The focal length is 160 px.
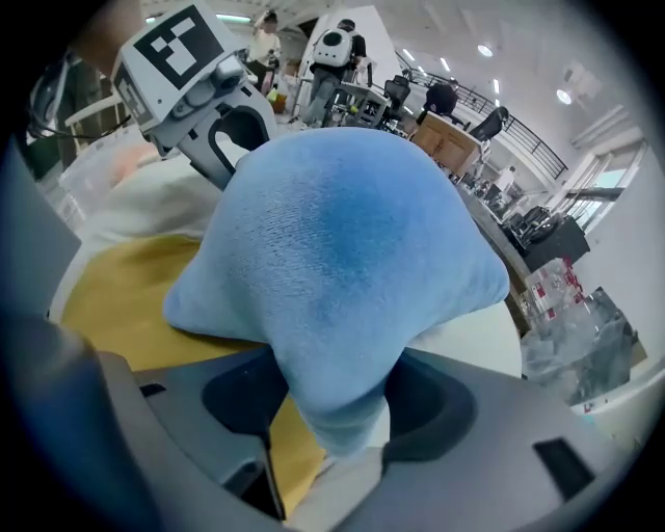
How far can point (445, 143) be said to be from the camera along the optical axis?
1074mm
